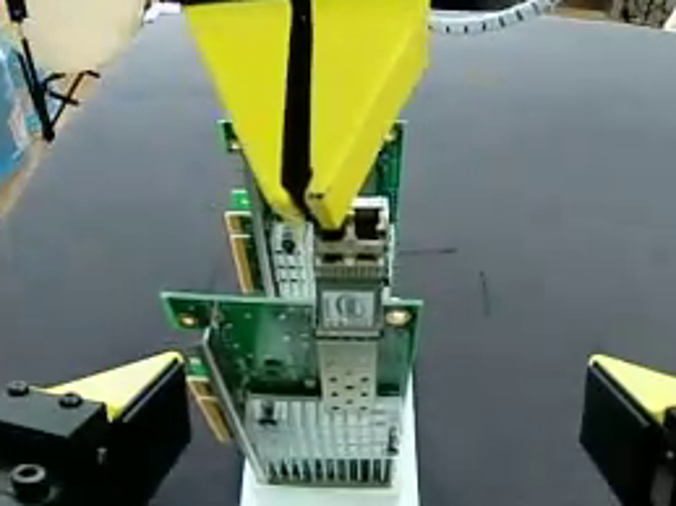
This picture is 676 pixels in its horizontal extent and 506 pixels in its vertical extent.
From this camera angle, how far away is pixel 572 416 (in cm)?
26.0

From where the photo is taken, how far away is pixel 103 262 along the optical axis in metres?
0.338

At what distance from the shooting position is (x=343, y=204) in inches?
3.87

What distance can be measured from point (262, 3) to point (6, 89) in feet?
5.725

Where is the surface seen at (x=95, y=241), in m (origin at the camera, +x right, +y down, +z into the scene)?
(-0.166, -0.003, 0.351)

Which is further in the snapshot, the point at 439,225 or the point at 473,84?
the point at 473,84

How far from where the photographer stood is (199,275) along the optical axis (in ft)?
1.091

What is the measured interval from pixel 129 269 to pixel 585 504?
29.2 cm

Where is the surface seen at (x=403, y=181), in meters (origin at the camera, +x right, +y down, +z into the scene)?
(0.047, -0.051, 0.388)

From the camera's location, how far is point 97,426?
0.078 m

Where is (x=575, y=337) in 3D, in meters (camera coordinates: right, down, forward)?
(0.134, 0.052, 0.292)

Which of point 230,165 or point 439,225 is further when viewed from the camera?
point 230,165

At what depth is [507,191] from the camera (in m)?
0.376

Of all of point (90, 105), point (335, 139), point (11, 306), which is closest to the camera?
point (335, 139)

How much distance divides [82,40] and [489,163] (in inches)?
48.80

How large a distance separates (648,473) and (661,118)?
46.1 centimetres

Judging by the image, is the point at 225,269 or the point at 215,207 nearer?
the point at 225,269

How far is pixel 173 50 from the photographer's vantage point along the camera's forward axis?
53.2cm

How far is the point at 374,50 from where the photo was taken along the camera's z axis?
9.3cm

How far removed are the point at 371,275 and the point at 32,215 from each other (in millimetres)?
340

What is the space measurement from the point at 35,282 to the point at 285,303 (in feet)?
0.871

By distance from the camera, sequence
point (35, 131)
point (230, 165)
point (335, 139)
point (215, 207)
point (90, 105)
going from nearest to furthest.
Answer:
point (335, 139) < point (215, 207) < point (230, 165) < point (90, 105) < point (35, 131)

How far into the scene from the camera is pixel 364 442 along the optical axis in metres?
0.189
